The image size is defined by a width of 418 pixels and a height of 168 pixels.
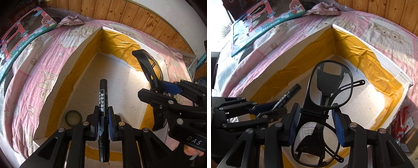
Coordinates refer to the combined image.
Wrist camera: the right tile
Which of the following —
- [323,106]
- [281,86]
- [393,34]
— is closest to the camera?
[323,106]

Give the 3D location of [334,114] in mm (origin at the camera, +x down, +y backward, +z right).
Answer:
(33, -101, 21)

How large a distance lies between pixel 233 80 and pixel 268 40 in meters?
0.25

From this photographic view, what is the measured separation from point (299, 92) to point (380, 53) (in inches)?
8.96

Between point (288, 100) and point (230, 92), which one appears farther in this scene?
point (230, 92)

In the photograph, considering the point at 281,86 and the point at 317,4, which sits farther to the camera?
the point at 317,4

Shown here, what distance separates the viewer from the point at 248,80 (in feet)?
1.16

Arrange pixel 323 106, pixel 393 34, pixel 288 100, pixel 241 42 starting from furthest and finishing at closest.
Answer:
pixel 241 42
pixel 393 34
pixel 288 100
pixel 323 106

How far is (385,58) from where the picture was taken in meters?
0.15

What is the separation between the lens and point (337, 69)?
0.390ft

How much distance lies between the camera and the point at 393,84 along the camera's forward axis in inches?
6.47

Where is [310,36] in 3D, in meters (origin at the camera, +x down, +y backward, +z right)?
(-0.107, -0.207, -0.010)

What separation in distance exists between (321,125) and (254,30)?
55.9cm

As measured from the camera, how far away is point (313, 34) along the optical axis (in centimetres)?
20.8

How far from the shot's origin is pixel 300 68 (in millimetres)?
262

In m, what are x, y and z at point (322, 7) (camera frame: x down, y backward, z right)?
(-0.404, -0.417, 0.043)

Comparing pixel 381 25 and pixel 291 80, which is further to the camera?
pixel 381 25

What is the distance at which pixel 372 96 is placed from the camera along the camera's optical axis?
0.771ft

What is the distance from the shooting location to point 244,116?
17.8 cm

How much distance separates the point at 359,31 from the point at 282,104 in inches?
15.69

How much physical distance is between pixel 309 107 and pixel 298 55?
0.527 feet

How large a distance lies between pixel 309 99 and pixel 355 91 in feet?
0.62

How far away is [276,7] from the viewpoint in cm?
40.5
